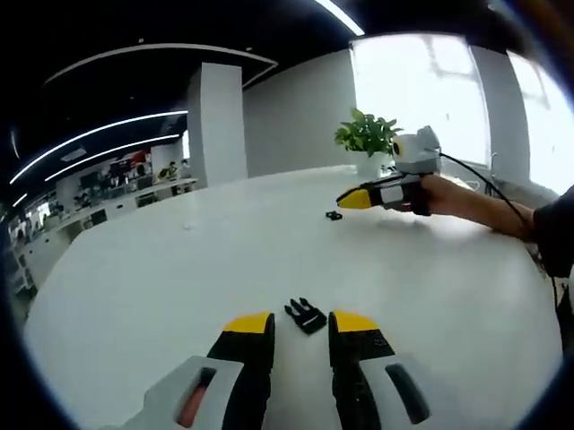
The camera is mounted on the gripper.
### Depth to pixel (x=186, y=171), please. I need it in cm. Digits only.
424.4

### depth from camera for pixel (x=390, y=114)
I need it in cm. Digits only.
197.2

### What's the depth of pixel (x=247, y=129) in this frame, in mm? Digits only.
3800

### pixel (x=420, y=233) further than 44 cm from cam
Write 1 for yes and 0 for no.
0

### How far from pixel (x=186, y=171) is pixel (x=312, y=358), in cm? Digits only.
523.0

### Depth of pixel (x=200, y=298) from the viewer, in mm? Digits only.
156

